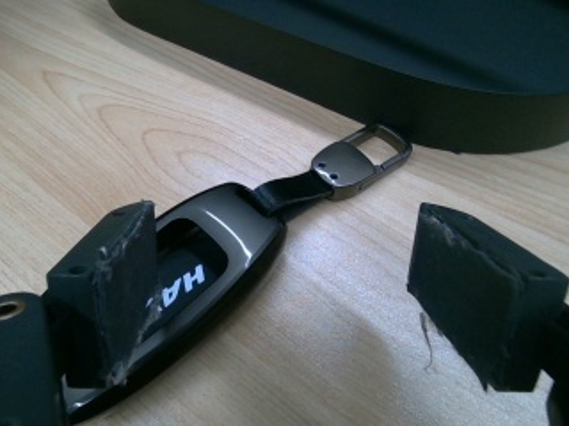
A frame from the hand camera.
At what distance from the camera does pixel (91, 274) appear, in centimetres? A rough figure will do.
About 6 centimetres
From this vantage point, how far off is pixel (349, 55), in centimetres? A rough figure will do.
About 15 centimetres
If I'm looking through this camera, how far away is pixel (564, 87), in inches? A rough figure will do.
About 7 inches
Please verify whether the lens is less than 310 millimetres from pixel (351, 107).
Yes
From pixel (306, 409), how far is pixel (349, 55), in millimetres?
About 121 millimetres
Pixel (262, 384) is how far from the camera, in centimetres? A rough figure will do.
About 11 centimetres
